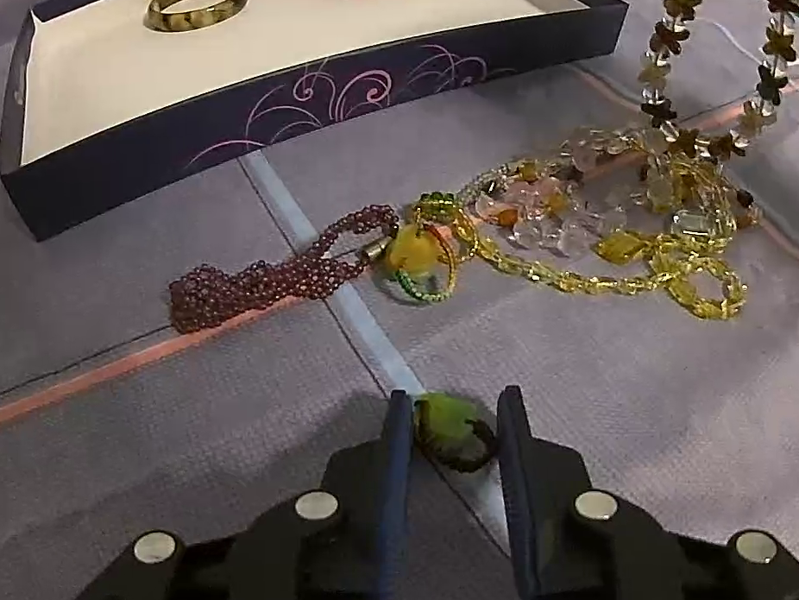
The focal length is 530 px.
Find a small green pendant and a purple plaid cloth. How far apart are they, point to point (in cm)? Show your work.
Small green pendant: pixel (449, 427), depth ≈ 12.3 cm
Purple plaid cloth: pixel (104, 285), depth ≈ 14.3 cm
Difference in the image plane ≈ 11.5 cm
Depth difference = 14.3 - 12.3 = 2.0 cm
Total distance = √(difference in the image plane² + depth difference²) = √(11.5² + 2.0²) = 11.7 cm
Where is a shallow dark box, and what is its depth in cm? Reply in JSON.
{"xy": [320, 95], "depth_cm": 18.8}
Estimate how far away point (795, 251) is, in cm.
18.7
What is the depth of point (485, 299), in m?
0.16
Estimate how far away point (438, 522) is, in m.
0.12
